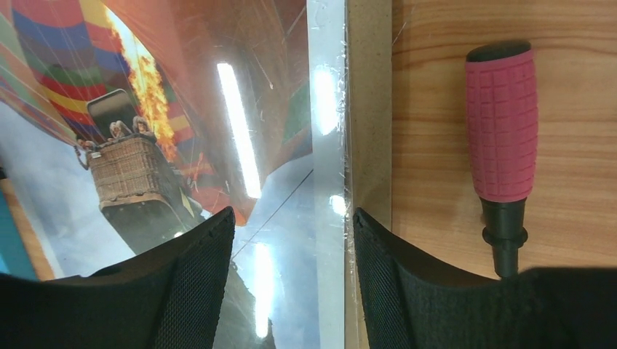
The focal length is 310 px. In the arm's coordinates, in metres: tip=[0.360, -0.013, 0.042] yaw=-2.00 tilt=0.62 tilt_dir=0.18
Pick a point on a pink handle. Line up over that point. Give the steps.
Pink handle: pixel (502, 96)
Spot straight below the gripper: (306, 199)
Gap right in the image ~ 0.074 m
Gap up in the image ~ 0.060 m
Image right, in the arm's axes = (cos(yaw), sin(yaw)) = (cos(-2.00), sin(-2.00)) = (-0.416, -0.909)
Image up, in the arm's axes = (-sin(yaw), cos(yaw)) = (0.909, -0.416)
Move = gap right * image right + gap up * image up = 0.074 * (-0.416, -0.909) + 0.060 * (0.909, -0.416) = (0.024, -0.092) m
Goal = tip + move = (0.360, -0.013) + (0.024, -0.092) = (0.384, -0.105) m
Length of the move = sqrt(0.024**2 + (-0.092)**2) = 0.095 m
Lined up already (within 0.02 m)? 0.095 >= 0.02, so no
